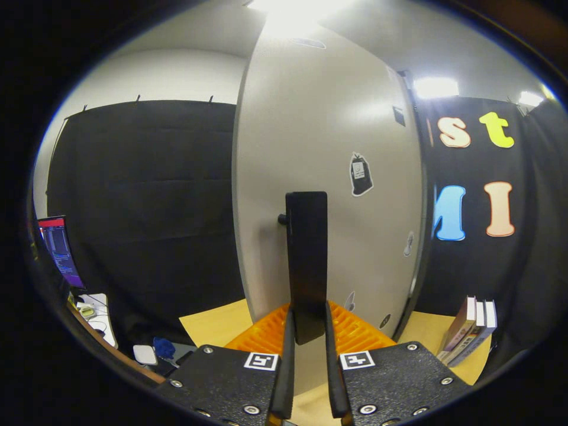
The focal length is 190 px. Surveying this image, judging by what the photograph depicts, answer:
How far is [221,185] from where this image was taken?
112.5 cm

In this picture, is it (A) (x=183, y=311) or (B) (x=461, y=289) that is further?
(A) (x=183, y=311)

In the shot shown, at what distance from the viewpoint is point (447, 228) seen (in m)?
0.723

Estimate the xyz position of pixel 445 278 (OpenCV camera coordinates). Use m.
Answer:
(0.835, 0.394, 0.698)

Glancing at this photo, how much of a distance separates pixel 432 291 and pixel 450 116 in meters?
1.158

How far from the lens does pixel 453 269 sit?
672 millimetres

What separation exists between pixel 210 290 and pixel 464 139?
5.988 ft

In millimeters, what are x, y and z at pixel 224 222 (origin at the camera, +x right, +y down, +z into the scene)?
(-366, 61, 1151)

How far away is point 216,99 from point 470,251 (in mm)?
1809

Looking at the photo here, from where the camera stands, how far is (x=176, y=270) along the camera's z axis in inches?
38.47

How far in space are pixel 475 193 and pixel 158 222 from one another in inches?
66.06

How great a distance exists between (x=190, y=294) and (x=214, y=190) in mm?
748

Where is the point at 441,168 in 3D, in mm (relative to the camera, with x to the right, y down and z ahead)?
(805, -282, 741)

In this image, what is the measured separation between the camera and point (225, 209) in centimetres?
115.1

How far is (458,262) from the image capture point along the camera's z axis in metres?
0.655

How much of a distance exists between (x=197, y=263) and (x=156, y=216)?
1.314ft

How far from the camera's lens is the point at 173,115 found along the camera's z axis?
2.867 feet

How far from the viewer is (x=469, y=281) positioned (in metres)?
0.583

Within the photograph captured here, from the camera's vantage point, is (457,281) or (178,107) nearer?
(457,281)

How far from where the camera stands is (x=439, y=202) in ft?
2.485

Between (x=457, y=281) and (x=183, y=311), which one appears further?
(x=183, y=311)
